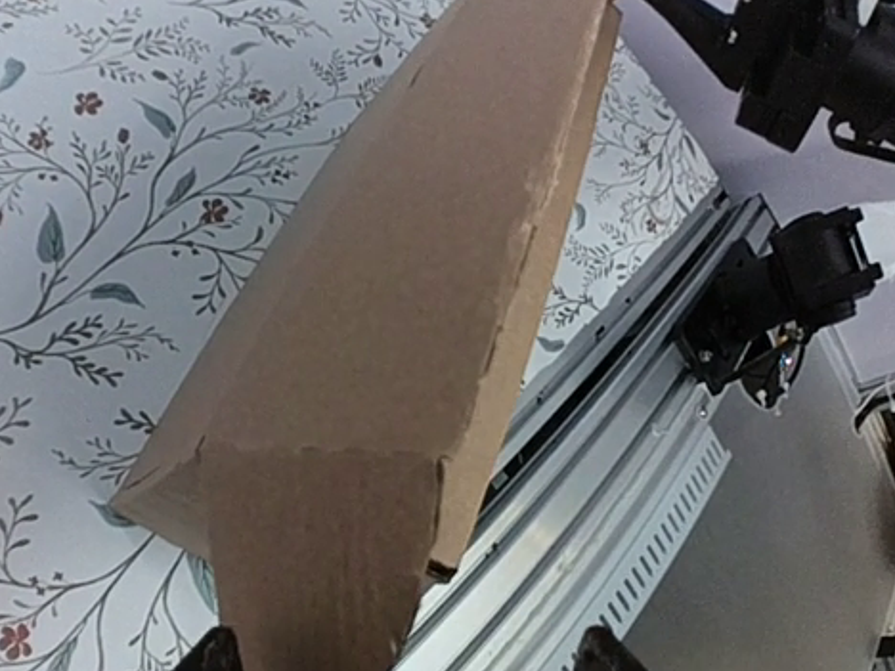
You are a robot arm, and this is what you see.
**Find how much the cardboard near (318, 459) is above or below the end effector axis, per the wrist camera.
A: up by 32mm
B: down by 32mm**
A: up by 32mm

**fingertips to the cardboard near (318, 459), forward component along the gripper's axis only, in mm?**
11mm

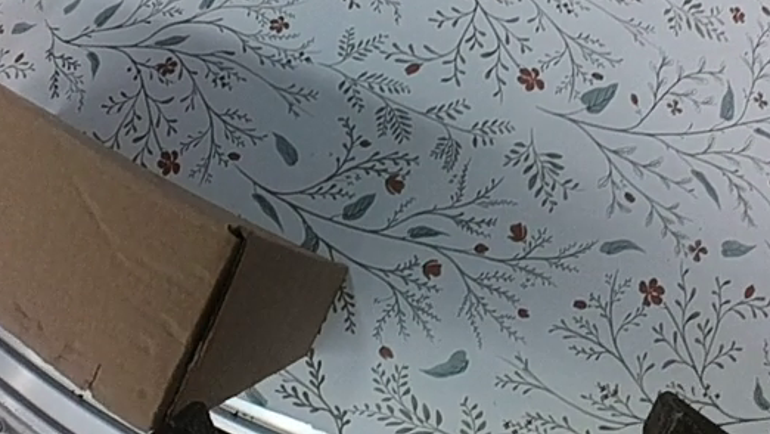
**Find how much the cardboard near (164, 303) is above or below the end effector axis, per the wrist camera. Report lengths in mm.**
Up by 11mm

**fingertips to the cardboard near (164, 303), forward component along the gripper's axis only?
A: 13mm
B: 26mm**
B: 26mm

